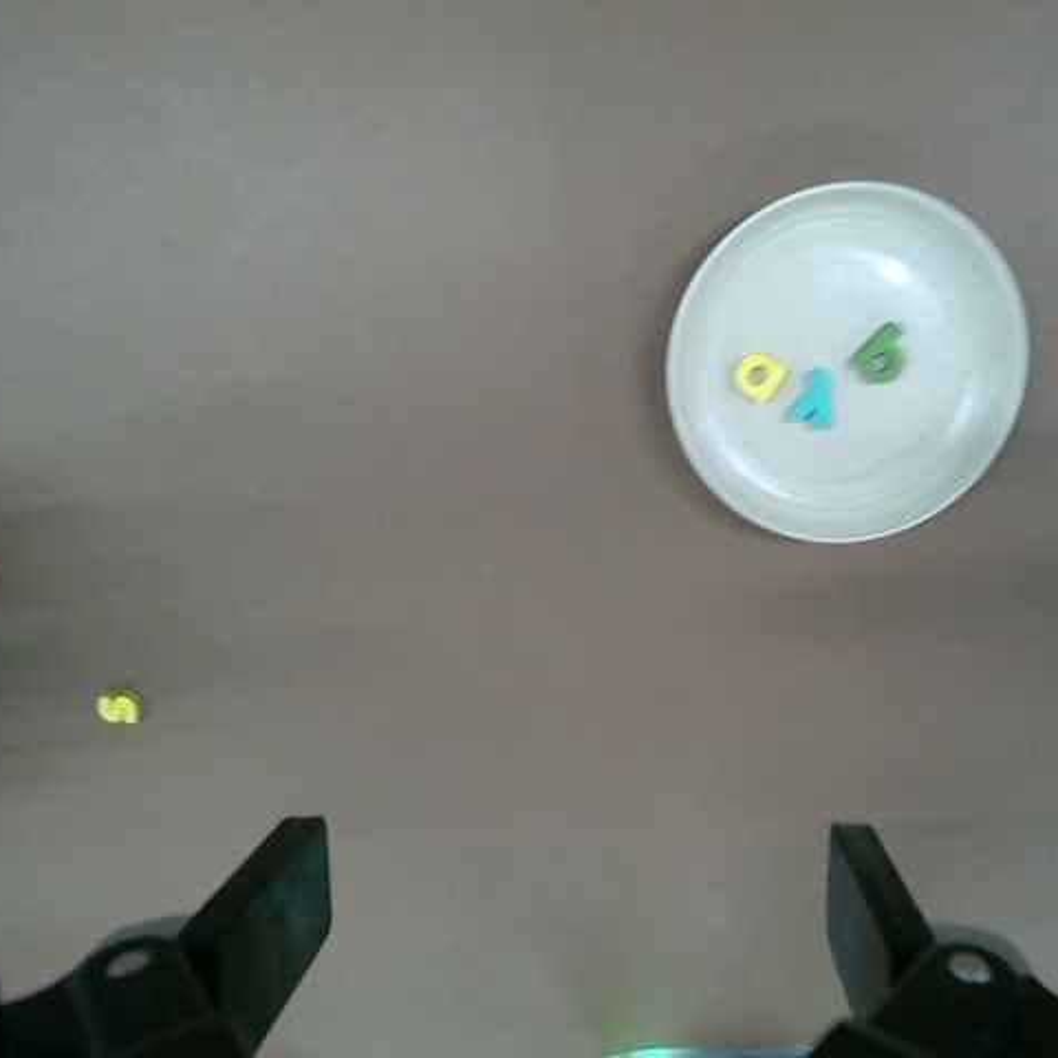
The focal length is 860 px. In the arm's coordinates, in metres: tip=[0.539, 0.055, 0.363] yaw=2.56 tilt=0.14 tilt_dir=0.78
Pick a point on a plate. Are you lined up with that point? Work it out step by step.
Plate: at (849, 347)
Going straight down, the gripper lands at: (636, 477)
Gap right in the image ~ 0.123 m
Gap up in the image ~ 0.076 m
Image right, in the arm's axes = (cos(yaw), sin(yaw)) = (cos(2.56), sin(2.56)) = (-0.836, 0.549)
Image up, in the arm's axes = (-sin(yaw), cos(yaw)) = (-0.549, -0.836)
Move = gap right * image right + gap up * image up = 0.123 * (-0.836, 0.549) + 0.076 * (-0.549, -0.836) = (-0.145, 0.004) m
New position = tip + move = (0.539, 0.055) + (-0.145, 0.004) = (0.394, 0.059) m
Distance to move = sqrt((-0.145)**2 + 0.004**2) = 0.145 m
Lined up (within 0.02 m)? 0.145 >= 0.02, so no
